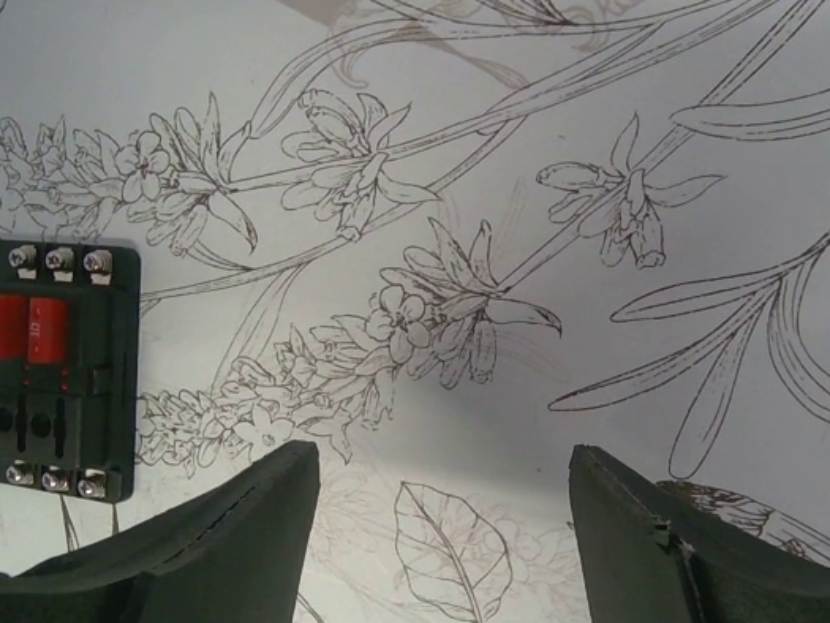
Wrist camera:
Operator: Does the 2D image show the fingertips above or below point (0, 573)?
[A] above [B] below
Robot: [A] above
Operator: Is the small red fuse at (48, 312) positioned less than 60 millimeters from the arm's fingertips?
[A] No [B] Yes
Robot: [A] No
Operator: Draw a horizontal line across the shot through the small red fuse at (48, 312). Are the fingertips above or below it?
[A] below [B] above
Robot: [A] below
